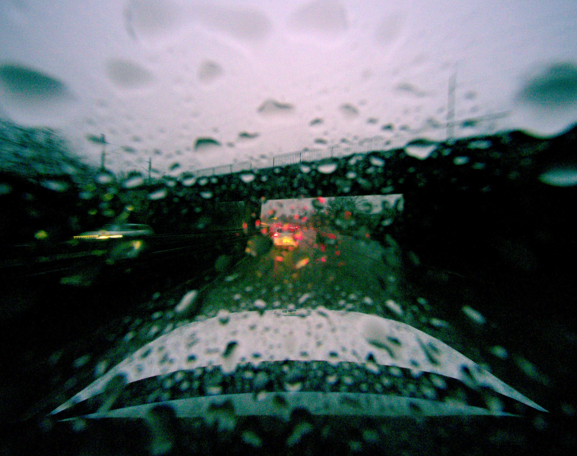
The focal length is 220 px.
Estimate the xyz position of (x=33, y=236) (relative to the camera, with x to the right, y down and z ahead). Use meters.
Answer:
(-20.96, 0.67, 18.49)

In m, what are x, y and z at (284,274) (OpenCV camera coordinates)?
(-0.18, 2.80, 13.56)

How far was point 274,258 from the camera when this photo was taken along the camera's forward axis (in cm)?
1363

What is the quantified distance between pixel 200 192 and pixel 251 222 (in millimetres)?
7775

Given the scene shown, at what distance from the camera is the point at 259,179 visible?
68.8 feet

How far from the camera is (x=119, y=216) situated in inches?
1065

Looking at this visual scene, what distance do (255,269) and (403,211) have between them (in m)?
18.5

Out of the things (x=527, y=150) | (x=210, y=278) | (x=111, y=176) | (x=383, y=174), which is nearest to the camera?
(x=210, y=278)

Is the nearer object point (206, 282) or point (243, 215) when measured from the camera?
point (206, 282)

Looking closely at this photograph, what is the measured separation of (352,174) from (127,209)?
110 feet

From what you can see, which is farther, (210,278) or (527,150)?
(527,150)

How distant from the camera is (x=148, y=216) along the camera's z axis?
3129cm

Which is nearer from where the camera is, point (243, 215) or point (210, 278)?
point (210, 278)

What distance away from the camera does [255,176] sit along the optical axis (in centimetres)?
2076

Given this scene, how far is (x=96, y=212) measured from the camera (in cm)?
2599

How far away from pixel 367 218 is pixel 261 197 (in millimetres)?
19375

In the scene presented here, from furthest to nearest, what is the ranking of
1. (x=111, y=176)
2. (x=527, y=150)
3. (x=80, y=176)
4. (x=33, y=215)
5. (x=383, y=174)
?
(x=111, y=176)
(x=80, y=176)
(x=33, y=215)
(x=383, y=174)
(x=527, y=150)

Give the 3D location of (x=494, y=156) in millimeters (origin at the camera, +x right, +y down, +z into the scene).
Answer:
(10847, -3730, 11600)

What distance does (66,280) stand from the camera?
3615 millimetres

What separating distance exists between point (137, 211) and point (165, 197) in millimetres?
5422

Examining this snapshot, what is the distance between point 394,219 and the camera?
1046 inches

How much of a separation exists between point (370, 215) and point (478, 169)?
25.7 meters

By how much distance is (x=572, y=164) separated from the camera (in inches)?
369
